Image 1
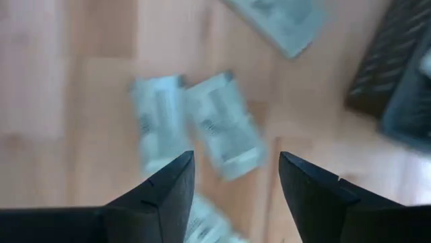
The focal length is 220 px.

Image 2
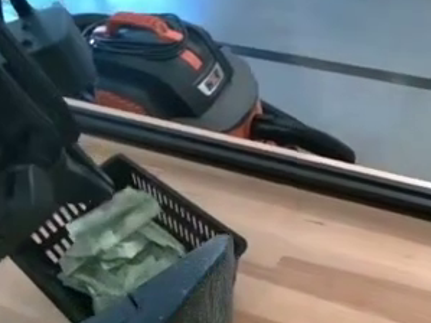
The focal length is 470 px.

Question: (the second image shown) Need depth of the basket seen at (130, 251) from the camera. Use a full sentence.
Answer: The basket seen at (130, 251) sits 37.5cm from the camera.

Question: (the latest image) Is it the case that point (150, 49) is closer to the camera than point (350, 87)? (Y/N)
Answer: Y

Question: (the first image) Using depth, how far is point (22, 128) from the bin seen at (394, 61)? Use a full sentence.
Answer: The real-world distance between point (22, 128) and the bin seen at (394, 61) is approximately 20.1cm.

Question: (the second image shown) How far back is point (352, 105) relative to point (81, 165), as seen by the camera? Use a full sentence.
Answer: The front-to-back separation from point (81, 165) back to point (352, 105) is 147.2cm.

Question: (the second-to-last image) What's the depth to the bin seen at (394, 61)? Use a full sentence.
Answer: The depth at the bin seen at (394, 61) is 9.9cm.

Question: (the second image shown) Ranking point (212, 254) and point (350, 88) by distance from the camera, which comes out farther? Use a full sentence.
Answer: For point (212, 254) versus point (350, 88), the deeper object is point (350, 88).

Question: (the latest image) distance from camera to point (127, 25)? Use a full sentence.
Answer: The camera's distance to point (127, 25) comes out to 118.8cm.

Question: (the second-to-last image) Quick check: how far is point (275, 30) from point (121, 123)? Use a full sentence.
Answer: The segment joining point (275, 30) and point (121, 123) has a length of 10.9cm.

